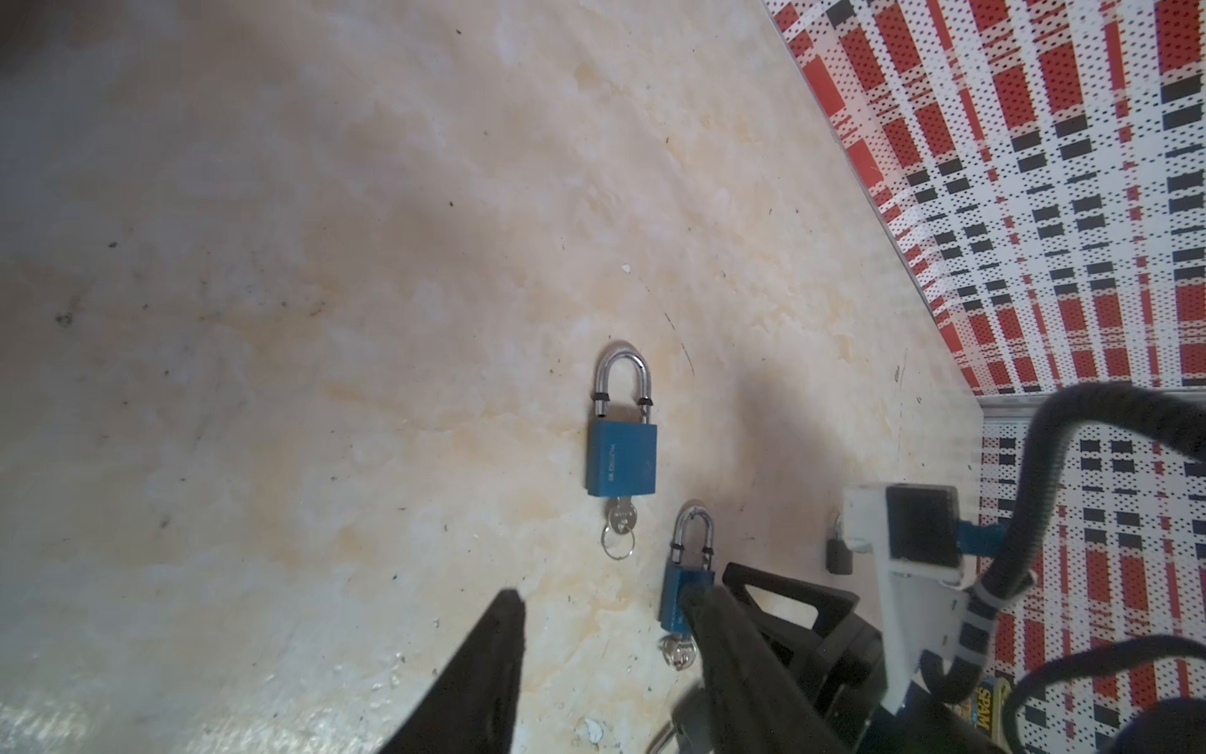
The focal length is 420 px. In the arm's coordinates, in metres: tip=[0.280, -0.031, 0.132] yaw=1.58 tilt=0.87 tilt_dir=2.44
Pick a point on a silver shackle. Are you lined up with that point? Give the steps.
Silver shackle: pixel (622, 349)
Where the gripper would land if lowered straight down: (438, 530)
Gap right in the picture ≈ 0.101 m
Gap up in the picture ≈ 0.088 m
Picture right, in the arm's axes = (cos(yaw), sin(yaw)) = (cos(1.58), sin(1.58)) = (-0.009, 1.000)
Picture up, in the arm's axes = (-sin(yaw), cos(yaw)) = (-1.000, -0.009)
Move = gap right × picture right + gap up × picture up = 0.101 × (-0.009, 1.000) + 0.088 × (-1.000, -0.009) = (-0.089, 0.100) m
Target = tip + move = (0.280, -0.031) + (-0.089, 0.100) = (0.191, 0.069) m
Length of the move = √((-0.089)² + 0.100²) = 0.134 m
Lined up (within 0.02 m)? 0.134 ≥ 0.02, so no
